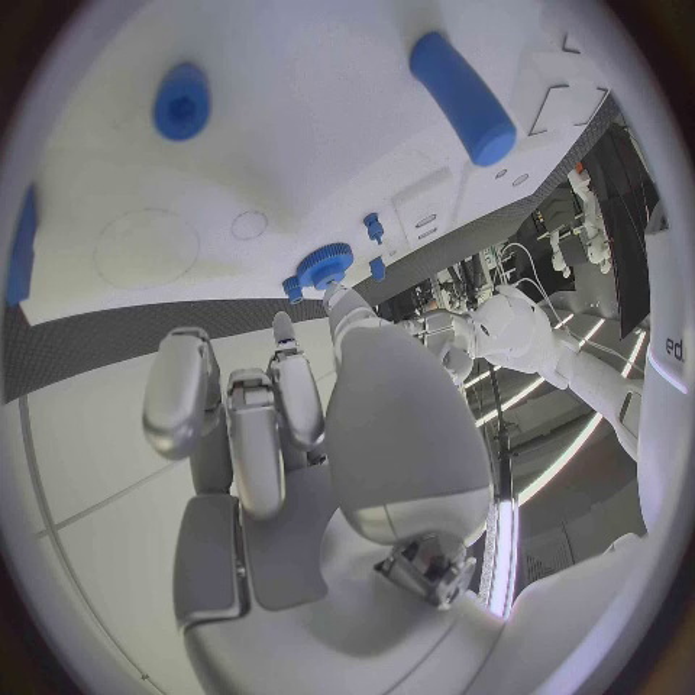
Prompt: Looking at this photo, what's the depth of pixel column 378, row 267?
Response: About 25.3 cm

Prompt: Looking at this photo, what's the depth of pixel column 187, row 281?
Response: About 11.6 cm

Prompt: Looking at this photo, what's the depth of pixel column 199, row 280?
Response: About 12.4 cm

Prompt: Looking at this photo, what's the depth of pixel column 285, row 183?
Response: About 8.3 cm

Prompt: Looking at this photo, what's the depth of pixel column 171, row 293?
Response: About 11.6 cm

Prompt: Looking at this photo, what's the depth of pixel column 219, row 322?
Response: About 23.0 cm

